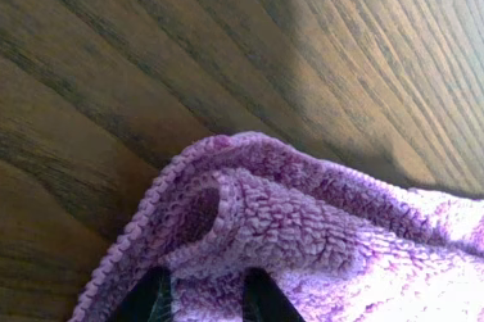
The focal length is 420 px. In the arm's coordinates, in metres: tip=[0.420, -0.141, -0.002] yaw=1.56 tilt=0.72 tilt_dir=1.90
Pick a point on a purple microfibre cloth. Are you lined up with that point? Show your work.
Purple microfibre cloth: pixel (380, 253)
Spot straight below the gripper: (195, 288)
Error right in the image: about 0.056 m
Error up in the image: about -0.003 m
Image right, in the arm's axes = (cos(yaw), sin(yaw)) = (cos(1.56), sin(1.56)) = (0.011, 1.000)
Image up, in the arm's axes = (-sin(yaw), cos(yaw)) = (-1.000, 0.011)
Move = error right * image right + error up * image up = 0.056 * (0.011, 1.000) + (-0.003) * (-1.000, 0.011) = (0.004, 0.056) m
Target = tip + move = (0.420, -0.141) + (0.004, 0.056) = (0.424, -0.085) m
Distance to move = sqrt(0.004^2 + 0.056^2) = 0.056 m
Lined up (within 0.02 m)? 0.056 >= 0.02, so no
